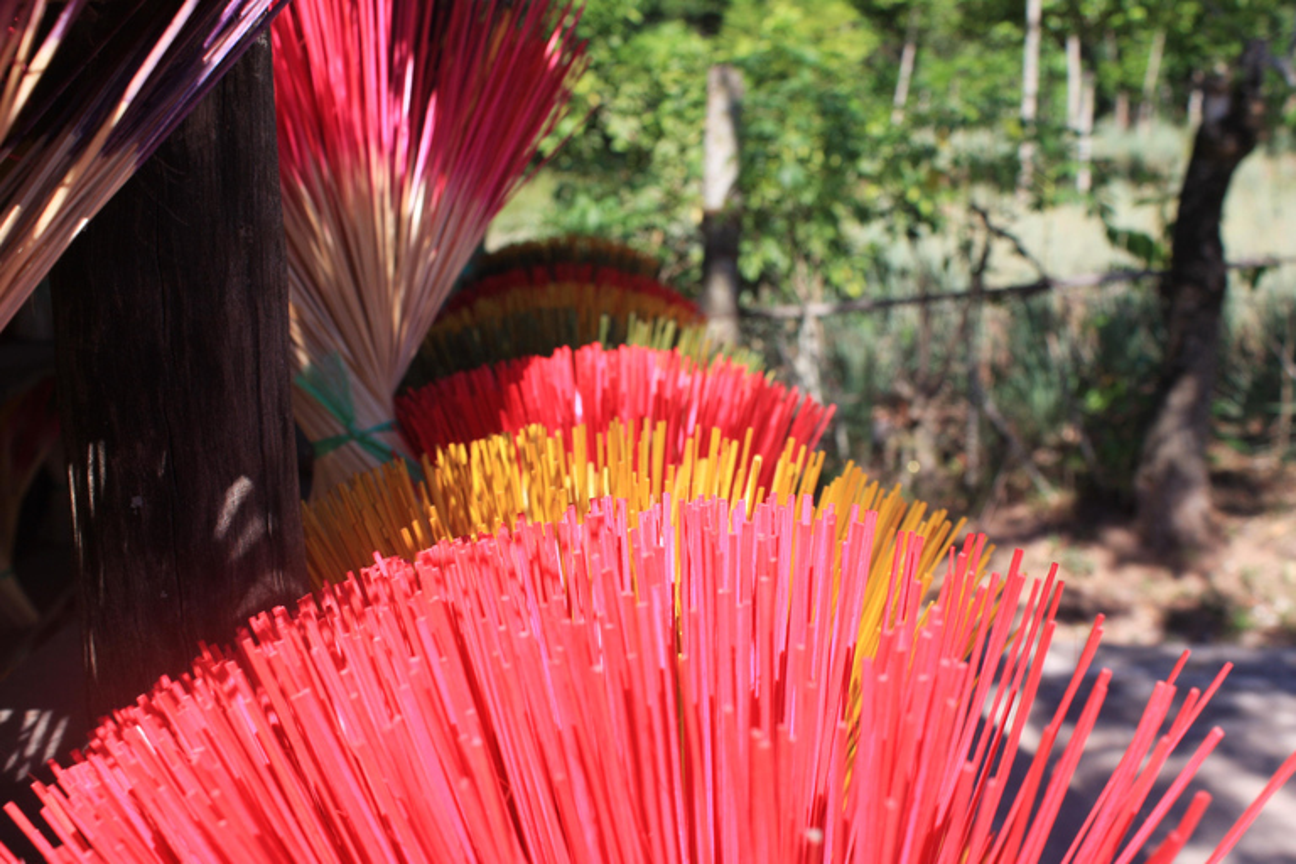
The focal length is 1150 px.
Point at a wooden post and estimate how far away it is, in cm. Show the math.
Position in the image: (183, 395)
Opposite edges: (132, 699), (264, 36)
Apparent span = sqrt((264 - 132)**2 + (699 - 36)**2) = 676 px
Actual span ~ 34.0 cm
Distance from the camera = focal length * actual span / apparent span = 1150 * 34.0 / 676 = 57.8 cm
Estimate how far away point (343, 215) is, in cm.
74.8
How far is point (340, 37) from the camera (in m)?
0.710
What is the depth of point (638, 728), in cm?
43.1
